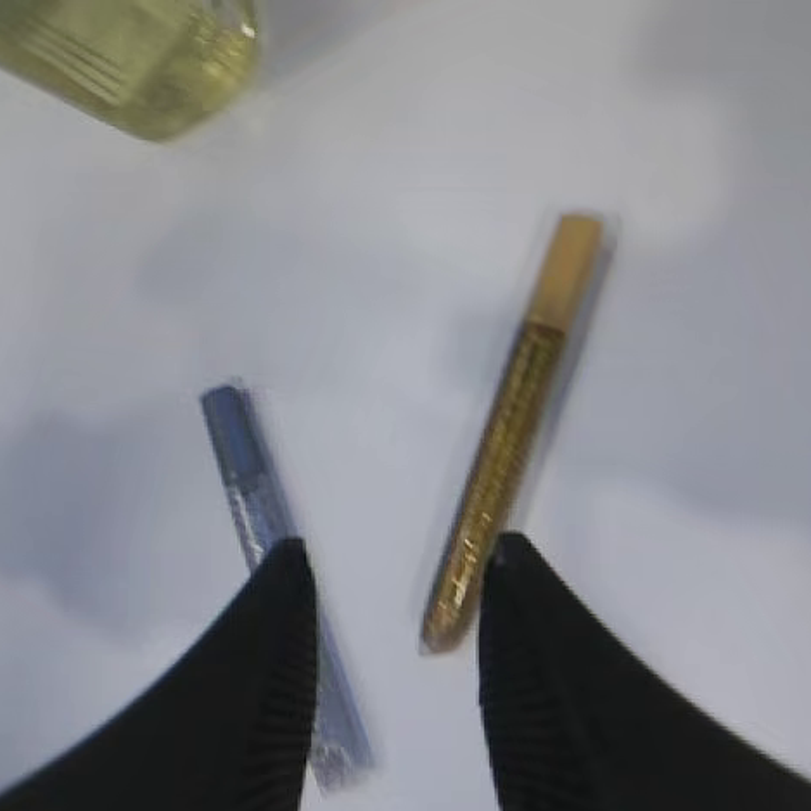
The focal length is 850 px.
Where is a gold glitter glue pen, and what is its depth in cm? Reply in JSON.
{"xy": [566, 280], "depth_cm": 23.3}
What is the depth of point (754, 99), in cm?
22.7
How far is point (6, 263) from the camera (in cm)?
34.9
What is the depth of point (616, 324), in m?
0.235
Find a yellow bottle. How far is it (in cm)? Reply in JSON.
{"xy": [151, 64], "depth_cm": 27.5}
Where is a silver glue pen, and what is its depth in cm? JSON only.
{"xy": [339, 756], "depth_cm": 24.7}
